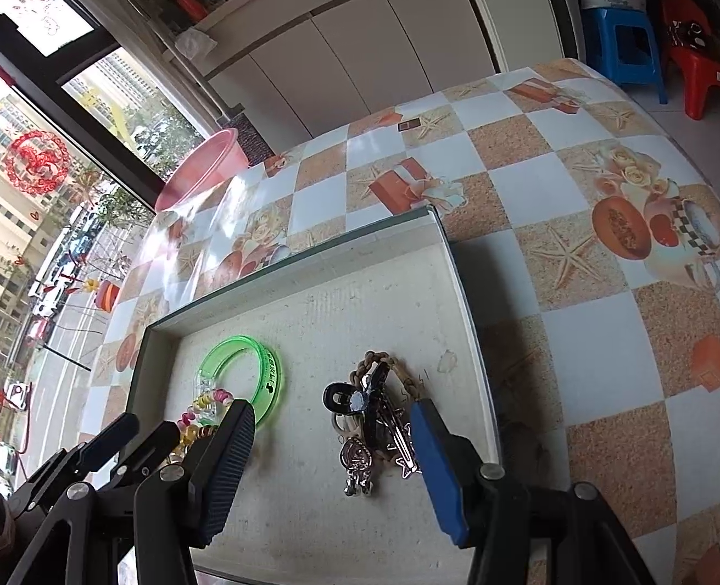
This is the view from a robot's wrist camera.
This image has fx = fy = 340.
What's the distance from my viewpoint to point (126, 302), in centimeters? Tell me briefly.
The depth is 40.2 cm.
depth from camera for point (280, 434)
In centimeters, please. Tell me briefly.
About 19.9 cm.
How far away does point (133, 148) sit from the point where this was shot, in centimeters? Tell me briefly.
99.6 cm or so.
Along the viewing direction, how far away is point (398, 440), in centimeters? Tell me briefly.
Point (398, 440) sits about 15.7 cm away.
which one is more distant point (134, 344) or point (198, 365)
Tell me briefly.
Point (134, 344) is more distant.
Let me know the depth of point (252, 263). In centimeters, please. Tell me briefly.
Maybe 32.0 cm.
